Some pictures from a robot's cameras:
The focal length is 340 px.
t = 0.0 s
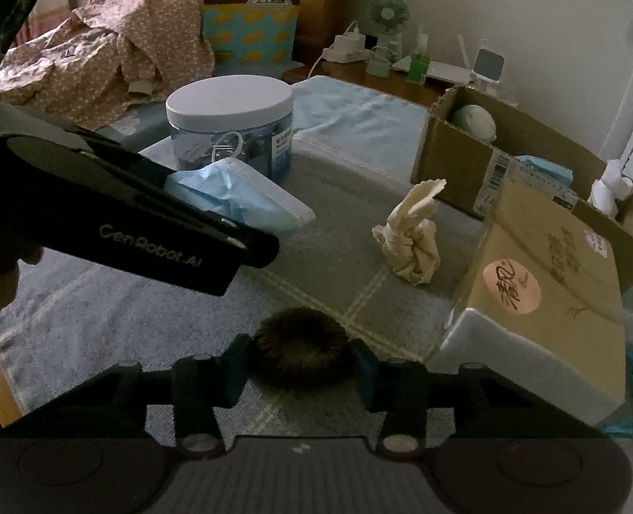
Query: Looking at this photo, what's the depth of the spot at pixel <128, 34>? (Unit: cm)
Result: 55.1 cm
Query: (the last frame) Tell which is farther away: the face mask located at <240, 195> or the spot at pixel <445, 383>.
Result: The face mask located at <240, 195>
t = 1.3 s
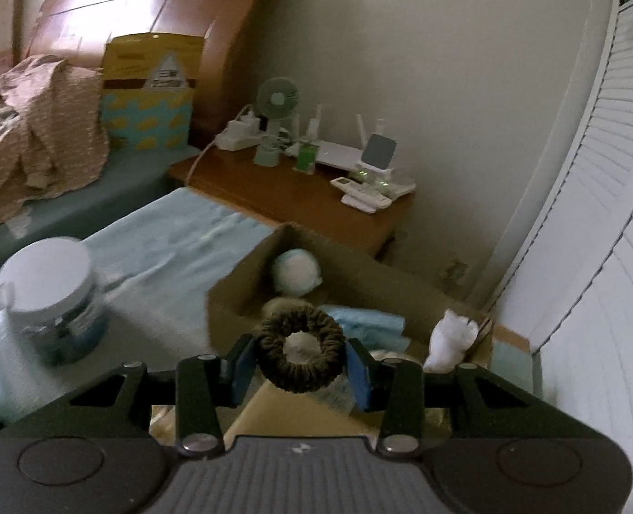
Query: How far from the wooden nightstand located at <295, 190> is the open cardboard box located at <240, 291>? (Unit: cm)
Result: 44.5 cm
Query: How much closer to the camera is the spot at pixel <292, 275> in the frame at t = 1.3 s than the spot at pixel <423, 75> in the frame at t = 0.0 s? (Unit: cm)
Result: 37.8 cm
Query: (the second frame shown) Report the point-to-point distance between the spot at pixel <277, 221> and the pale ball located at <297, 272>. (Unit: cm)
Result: 31.1 cm
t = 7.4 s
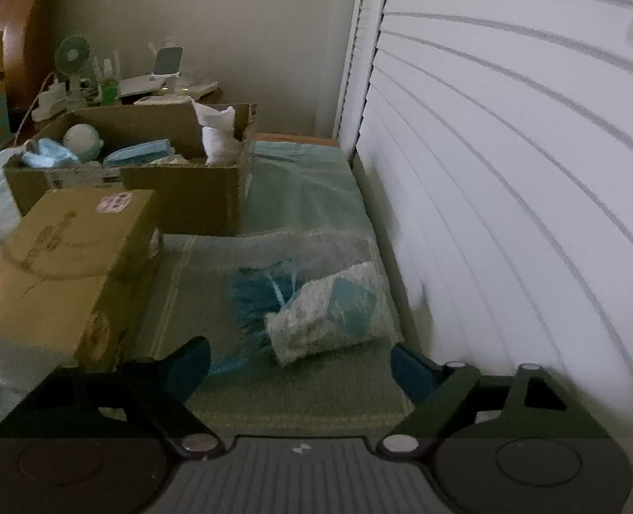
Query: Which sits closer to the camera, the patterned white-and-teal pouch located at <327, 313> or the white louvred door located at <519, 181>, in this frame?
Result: The white louvred door
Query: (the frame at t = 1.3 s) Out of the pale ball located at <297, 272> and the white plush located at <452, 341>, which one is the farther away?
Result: The pale ball
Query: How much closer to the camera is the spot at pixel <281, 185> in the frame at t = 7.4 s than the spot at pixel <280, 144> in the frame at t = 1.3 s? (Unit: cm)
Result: 47.2 cm
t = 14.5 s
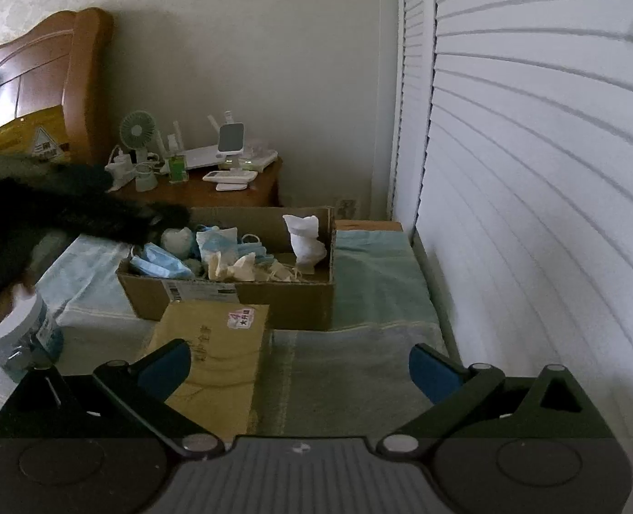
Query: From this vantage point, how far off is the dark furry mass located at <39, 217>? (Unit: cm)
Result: 12.2 cm
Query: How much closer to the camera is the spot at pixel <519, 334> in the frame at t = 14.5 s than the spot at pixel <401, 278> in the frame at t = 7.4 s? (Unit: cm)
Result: 6.3 cm
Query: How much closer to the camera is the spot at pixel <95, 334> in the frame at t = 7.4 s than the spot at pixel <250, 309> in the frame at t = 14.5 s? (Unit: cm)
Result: 15.0 cm
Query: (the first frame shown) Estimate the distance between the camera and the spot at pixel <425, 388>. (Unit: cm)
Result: 8.1 cm
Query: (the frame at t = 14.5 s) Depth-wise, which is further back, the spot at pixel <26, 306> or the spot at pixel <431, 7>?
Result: The spot at pixel <431, 7>
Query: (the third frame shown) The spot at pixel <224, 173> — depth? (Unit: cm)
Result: 22.6 cm
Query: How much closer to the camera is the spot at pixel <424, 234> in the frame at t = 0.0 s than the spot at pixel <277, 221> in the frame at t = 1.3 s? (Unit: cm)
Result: 41.8 cm
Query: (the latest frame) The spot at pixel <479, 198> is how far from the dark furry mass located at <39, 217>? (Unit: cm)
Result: 33.3 cm
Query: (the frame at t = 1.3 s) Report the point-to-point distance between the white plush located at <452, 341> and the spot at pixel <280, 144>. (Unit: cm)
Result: 66.4 cm
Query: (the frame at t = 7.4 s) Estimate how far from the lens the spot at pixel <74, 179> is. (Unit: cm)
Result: 21.2 cm
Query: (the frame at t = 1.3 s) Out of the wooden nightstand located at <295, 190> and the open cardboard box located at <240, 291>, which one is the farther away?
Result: The wooden nightstand
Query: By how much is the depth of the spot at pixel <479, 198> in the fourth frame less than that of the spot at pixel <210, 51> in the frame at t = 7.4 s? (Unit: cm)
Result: 48.6 cm
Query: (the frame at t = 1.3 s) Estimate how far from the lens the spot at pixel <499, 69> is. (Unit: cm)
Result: 65.0 cm
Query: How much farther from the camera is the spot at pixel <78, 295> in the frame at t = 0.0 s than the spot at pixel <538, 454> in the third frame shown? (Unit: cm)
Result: 12.8 cm
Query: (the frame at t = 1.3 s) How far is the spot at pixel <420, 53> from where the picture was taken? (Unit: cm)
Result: 71.9 cm
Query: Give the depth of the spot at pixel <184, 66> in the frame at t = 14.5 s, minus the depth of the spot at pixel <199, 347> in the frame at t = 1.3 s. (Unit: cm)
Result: 55.7 cm
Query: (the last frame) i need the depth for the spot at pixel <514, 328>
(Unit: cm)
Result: 21.4 cm
